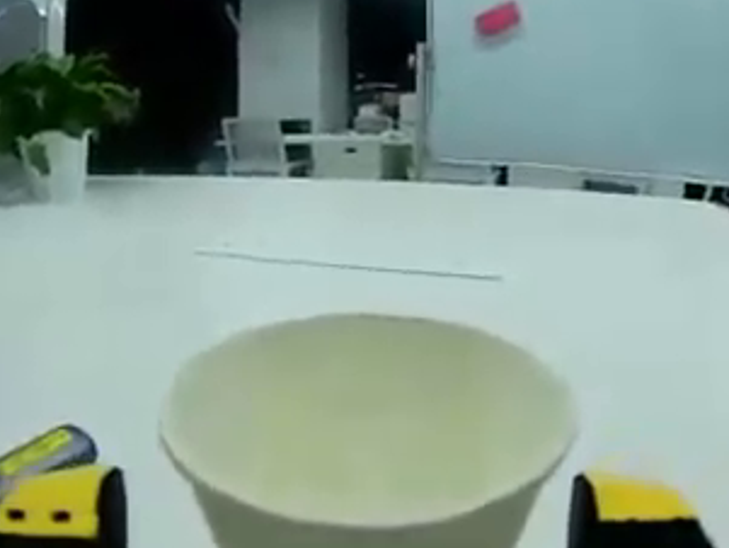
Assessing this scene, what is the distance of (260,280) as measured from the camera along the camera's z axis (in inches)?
16.56

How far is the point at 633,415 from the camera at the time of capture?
212 mm

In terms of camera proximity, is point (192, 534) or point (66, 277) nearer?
point (192, 534)

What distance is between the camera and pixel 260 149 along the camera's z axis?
3.368m

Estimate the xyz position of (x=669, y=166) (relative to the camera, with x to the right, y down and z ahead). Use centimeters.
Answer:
(72.8, -24.2, 104.0)

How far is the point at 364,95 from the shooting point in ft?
19.248

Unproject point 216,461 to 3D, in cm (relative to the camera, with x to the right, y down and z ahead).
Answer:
(-2.2, 2.8, 7.1)

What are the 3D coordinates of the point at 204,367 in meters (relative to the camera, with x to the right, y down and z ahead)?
(-0.030, 0.018, 0.094)

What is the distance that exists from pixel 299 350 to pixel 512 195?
862mm

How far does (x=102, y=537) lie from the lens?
73 mm

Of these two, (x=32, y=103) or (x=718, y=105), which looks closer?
(x=32, y=103)

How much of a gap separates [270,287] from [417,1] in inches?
230.20

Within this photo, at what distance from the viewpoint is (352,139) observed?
327.4 centimetres

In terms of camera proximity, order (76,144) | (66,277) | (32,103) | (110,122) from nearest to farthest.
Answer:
(66,277) < (32,103) < (76,144) < (110,122)

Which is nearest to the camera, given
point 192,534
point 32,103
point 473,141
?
point 192,534

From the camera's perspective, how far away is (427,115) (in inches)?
47.57

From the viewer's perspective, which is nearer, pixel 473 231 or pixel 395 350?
pixel 395 350

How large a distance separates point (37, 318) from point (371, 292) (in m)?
0.254

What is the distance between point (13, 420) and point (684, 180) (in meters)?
1.289

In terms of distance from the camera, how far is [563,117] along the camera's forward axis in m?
1.100

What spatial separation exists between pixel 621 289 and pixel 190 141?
542.2 cm

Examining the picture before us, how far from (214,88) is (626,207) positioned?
5.383 metres

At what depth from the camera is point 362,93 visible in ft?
19.296
